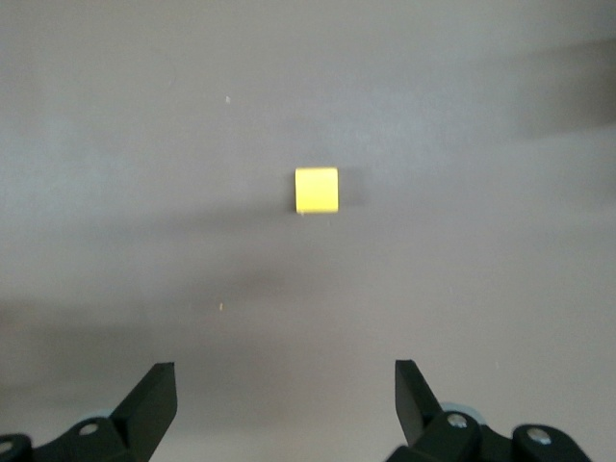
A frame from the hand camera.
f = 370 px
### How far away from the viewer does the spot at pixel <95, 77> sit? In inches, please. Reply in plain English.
Relative to the camera, the spot at pixel <95, 77> sits at a depth of 18.6in.

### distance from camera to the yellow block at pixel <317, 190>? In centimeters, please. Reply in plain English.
The camera is separated from the yellow block at pixel <317, 190> by 43.7cm.

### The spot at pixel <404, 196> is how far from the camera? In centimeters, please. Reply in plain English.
The spot at pixel <404, 196> appears at a camera distance of 47.9cm.

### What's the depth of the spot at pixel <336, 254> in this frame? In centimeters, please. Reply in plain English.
The spot at pixel <336, 254> appears at a camera distance of 49.5cm.

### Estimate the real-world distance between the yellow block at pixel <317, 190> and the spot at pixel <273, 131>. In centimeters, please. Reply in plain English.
The distance separating the yellow block at pixel <317, 190> and the spot at pixel <273, 131> is roughly 10.2cm.

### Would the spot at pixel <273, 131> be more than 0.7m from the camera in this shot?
No

